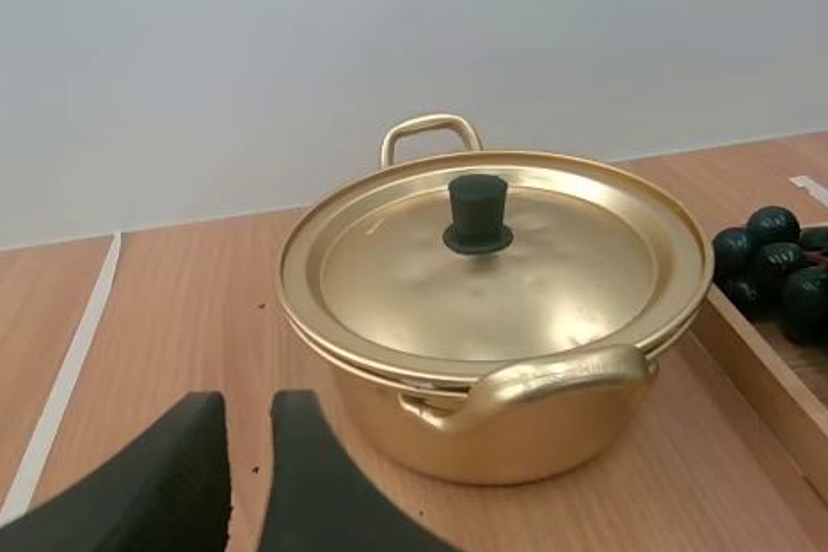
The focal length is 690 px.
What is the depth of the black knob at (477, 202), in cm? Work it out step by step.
True size: about 3.2 cm
Edge pixels: (477, 174), (477, 254)
Size in the image = 254 - 174 = 80 px
Distance = focal length * true size / size in the image = 690 * 3.2 / 80 = 27.6 cm
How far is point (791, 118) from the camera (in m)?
0.481
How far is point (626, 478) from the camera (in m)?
0.268
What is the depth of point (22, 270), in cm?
47.7
